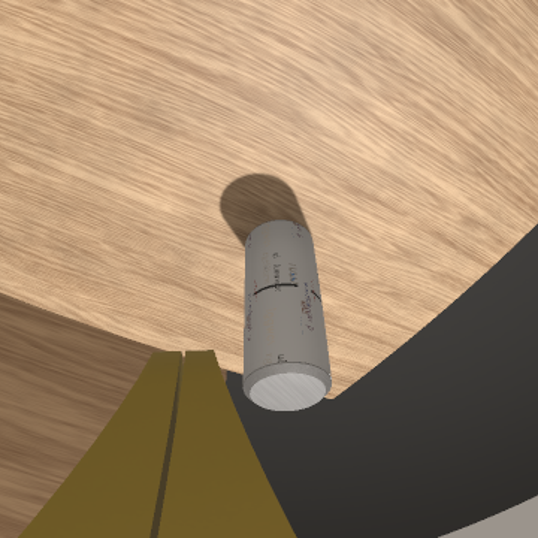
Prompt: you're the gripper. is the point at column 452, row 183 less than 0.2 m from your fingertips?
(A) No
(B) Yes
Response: A

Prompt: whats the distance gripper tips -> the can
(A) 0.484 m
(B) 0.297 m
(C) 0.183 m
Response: C

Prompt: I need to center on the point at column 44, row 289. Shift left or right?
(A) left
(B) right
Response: A

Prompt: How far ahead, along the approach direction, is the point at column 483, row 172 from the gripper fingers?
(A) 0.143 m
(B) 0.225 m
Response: B

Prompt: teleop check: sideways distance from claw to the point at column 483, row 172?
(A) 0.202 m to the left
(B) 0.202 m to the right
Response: B

